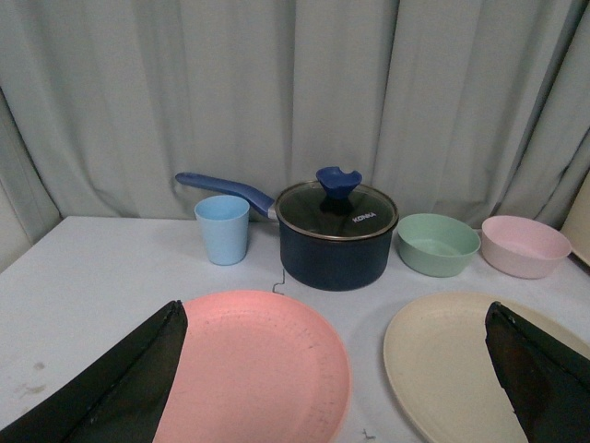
Q: Side of the dark blue pot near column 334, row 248 with respect to the end effector: left or right?
a) right
b) left
A: a
Q: Say whether the arm needs to shift left or right to align with the light blue cup.
a) left
b) right
A: a
Q: What is the depth gap between the gripper fingertips and the light blue cup, along the approach direction only?
a) 35.4 cm
b) 24.9 cm
c) 17.5 cm
A: a
Q: Along the approach direction, how far is the dark blue pot past the fingertips?
a) 49.2 cm
b) 79.7 cm
c) 30.3 cm
A: c
